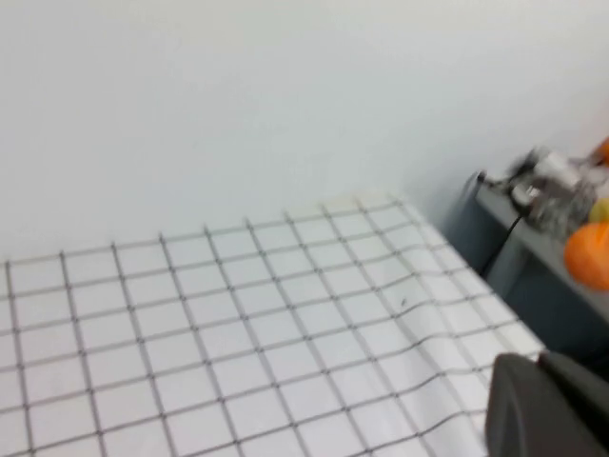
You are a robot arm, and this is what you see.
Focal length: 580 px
depth reading for the point at x=195, y=257 = 60.0 cm.
depth reading for the point at x=72, y=345 = 50.0 cm.
depth reading for the point at x=455, y=18 = 56.9 cm.
depth reading for the point at x=142, y=402 = 46.9 cm.
depth reading for the point at x=224, y=51 = 48.8 cm.
depth reading for the point at x=520, y=290 = 93.3 cm.
Euclidean the point at x=440, y=100–the point at x=520, y=290 = 42.1 cm.
